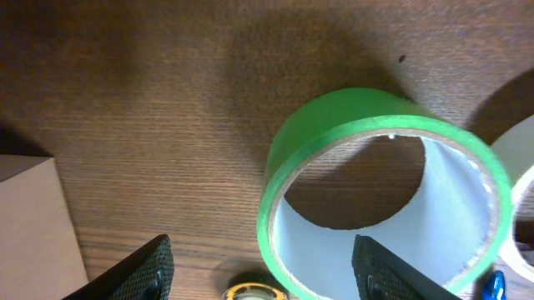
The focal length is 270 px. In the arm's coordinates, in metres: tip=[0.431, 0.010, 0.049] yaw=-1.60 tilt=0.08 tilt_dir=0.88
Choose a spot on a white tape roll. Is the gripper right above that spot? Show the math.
White tape roll: at (512, 147)
Where the gripper would land: (265, 235)
Offset right in the picture ≈ 0.110 m
Offset up in the picture ≈ 0.023 m
Picture right, in the arm's axes = (cos(yaw), sin(yaw)) = (cos(-1.60), sin(-1.60)) = (-0.029, -1.000)
Picture up, in the arm's axes = (-sin(yaw), cos(yaw)) = (1.000, -0.029)
Move = offset right · picture right + offset up · picture up = 0.110 · (-0.029, -1.000) + 0.023 · (1.000, -0.029) = (0.020, -0.111) m
New position = tip + move = (0.431, 0.010) + (0.020, -0.111) = (0.451, -0.101) m
Distance to move = √(0.020² + (-0.111)²) = 0.113 m
Lined up (within 0.02 m)? 0.113 ≥ 0.02, so no
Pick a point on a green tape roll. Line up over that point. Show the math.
Green tape roll: at (444, 233)
Where the gripper would land: (265, 235)
Offset right in the picture ≈ 0.076 m
Offset up in the picture ≈ -0.010 m
Picture right, in the arm's axes = (cos(yaw), sin(yaw)) = (cos(-1.60), sin(-1.60)) = (-0.029, -1.000)
Picture up, in the arm's axes = (-sin(yaw), cos(yaw)) = (1.000, -0.029)
Move = offset right · picture right + offset up · picture up = 0.076 · (-0.029, -1.000) + (-0.010) · (1.000, -0.029) = (-0.012, -0.076) m
New position = tip + move = (0.431, 0.010) + (-0.012, -0.076) = (0.419, -0.066) m
Distance to move = √((-0.012)² + (-0.076)²) = 0.077 m
Lined up already (within 0.02 m)? 0.077 ≥ 0.02, so no
